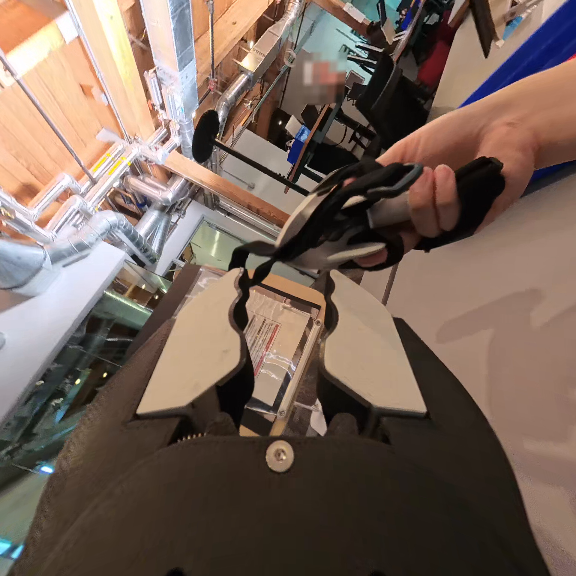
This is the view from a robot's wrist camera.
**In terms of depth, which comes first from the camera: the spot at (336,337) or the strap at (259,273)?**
the spot at (336,337)

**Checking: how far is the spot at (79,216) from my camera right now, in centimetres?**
242.7 cm

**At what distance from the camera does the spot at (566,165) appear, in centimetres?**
32.7 cm

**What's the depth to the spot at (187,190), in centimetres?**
339.6 cm

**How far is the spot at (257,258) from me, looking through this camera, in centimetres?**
492.1 cm

